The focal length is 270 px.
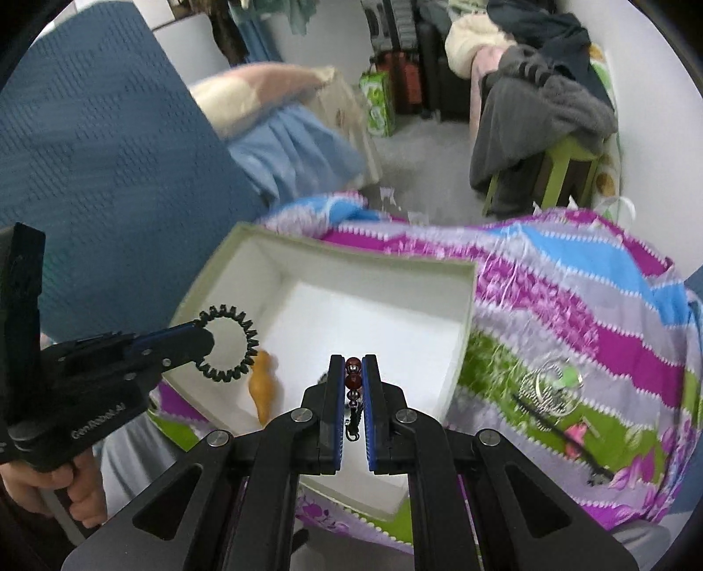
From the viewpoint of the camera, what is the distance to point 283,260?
302 mm

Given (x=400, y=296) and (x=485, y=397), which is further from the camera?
(x=400, y=296)

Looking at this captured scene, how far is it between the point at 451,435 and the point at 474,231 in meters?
0.289

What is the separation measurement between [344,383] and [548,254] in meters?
0.323

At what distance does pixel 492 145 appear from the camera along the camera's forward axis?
606 mm

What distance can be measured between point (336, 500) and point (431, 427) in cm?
10.4

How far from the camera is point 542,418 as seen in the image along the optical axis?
19.6 centimetres

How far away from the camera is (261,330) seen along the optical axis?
32.4cm

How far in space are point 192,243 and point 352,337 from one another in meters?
0.245

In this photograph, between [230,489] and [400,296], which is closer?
[230,489]

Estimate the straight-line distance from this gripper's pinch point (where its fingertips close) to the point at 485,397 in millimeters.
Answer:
153

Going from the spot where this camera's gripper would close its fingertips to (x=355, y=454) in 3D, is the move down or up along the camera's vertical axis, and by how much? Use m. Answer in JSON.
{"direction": "down", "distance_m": 0.117}

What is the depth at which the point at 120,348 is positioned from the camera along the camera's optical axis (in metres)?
0.120

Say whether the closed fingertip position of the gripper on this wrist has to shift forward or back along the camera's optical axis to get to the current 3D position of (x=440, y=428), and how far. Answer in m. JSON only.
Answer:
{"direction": "back", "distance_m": 0.058}

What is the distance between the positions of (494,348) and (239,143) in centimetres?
46.1

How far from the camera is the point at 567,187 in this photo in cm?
48.3

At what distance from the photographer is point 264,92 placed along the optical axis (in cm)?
35.5

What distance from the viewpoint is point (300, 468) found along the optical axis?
6.5cm

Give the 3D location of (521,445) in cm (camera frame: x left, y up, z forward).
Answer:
(-16.5, -14.7, 18.9)

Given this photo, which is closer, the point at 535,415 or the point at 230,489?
the point at 230,489

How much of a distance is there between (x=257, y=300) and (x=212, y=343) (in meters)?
0.168

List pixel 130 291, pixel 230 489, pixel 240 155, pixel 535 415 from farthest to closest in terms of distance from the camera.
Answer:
pixel 240 155 > pixel 130 291 > pixel 535 415 > pixel 230 489

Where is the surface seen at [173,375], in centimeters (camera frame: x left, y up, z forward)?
(17.2, -8.1, 21.4)

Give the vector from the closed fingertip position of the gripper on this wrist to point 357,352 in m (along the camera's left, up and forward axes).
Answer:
(-0.008, -0.027, 0.151)

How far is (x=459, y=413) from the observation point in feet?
0.696

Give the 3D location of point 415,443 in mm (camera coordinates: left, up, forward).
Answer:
(-19, -43, 66)

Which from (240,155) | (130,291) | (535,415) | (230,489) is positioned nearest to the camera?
(230,489)
